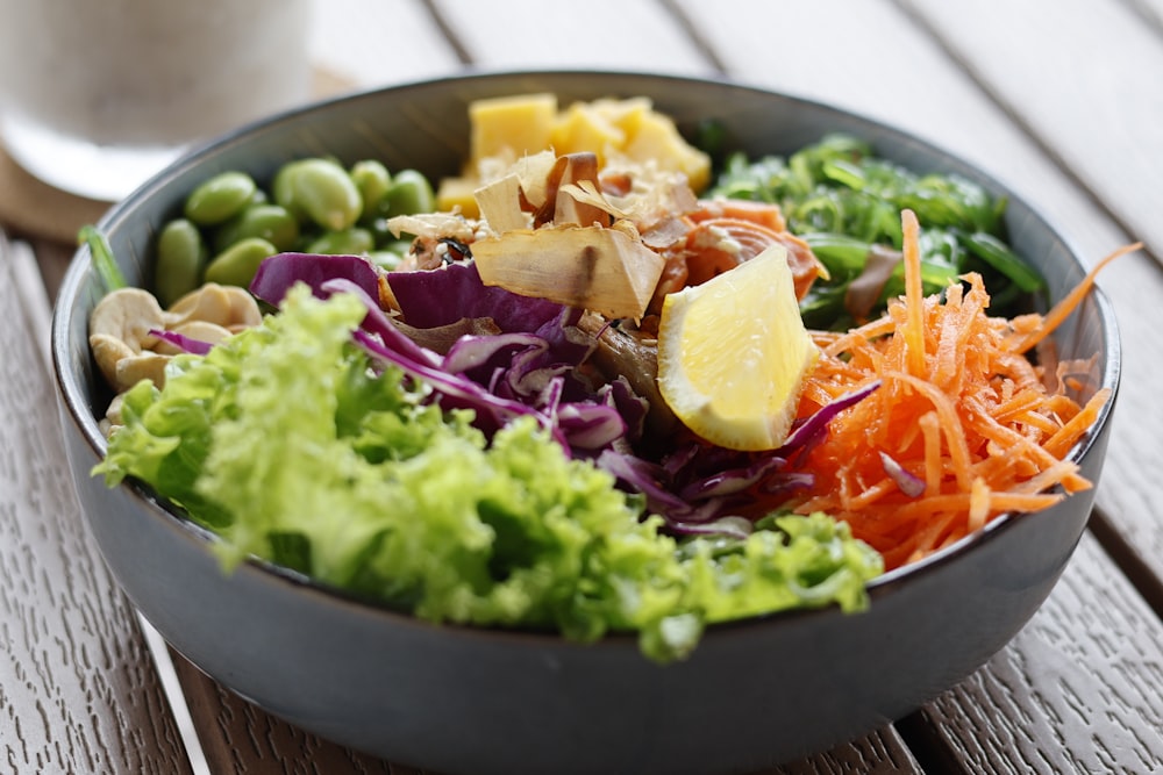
Does a 4 cm opening suffice to grasp the cashew nut near (122, 328) across its width?
Yep.
Does a 1 cm opening suffice to grasp the lemon wedge near (737, 354) across its width?
Nope.
Is it the lemon wedge near (737, 354) or the cashew nut near (122, 328) that's farther from the camera?
cashew nut
